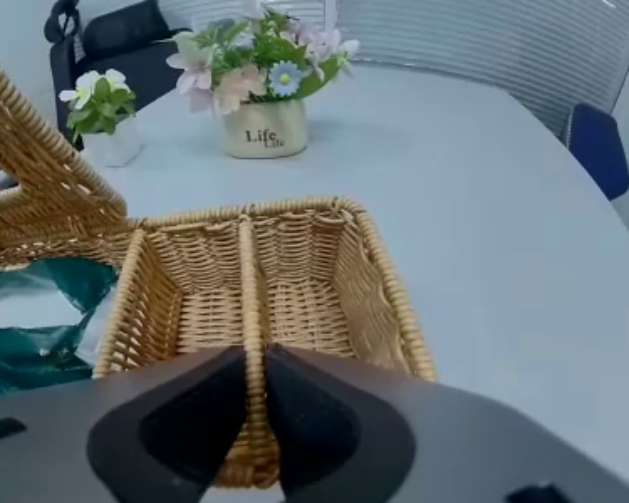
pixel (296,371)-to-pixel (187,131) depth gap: 11 inches
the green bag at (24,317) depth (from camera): 4 inches
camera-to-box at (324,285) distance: 8 inches
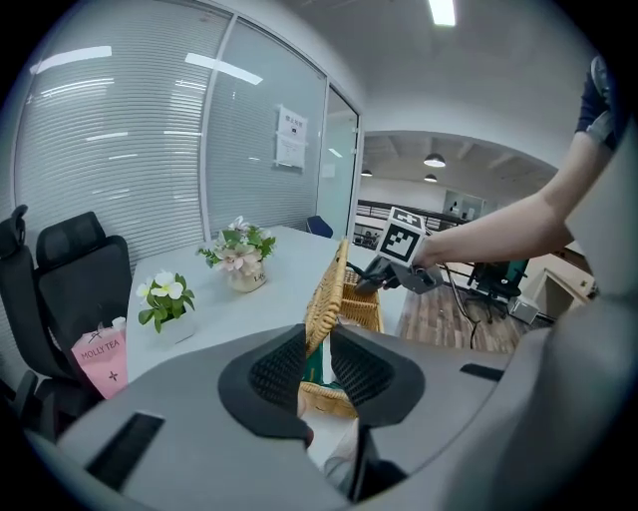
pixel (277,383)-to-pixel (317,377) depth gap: 3 inches
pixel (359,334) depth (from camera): 3 inches
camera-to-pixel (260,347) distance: 3 inches
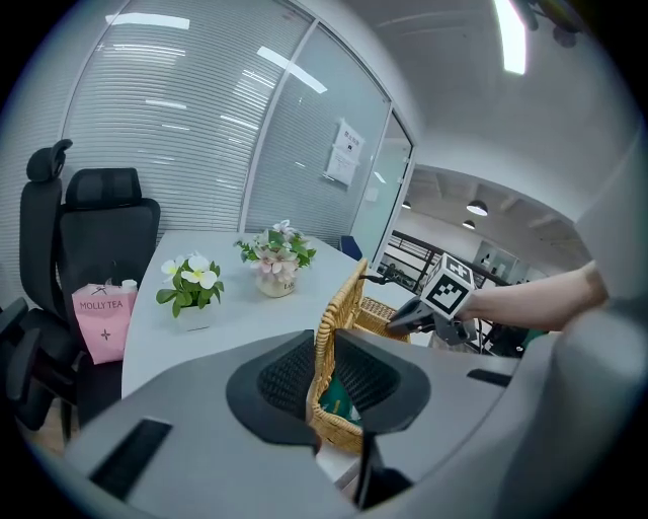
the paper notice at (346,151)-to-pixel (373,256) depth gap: 48 inches
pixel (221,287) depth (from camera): 10 inches
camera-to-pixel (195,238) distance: 23 inches
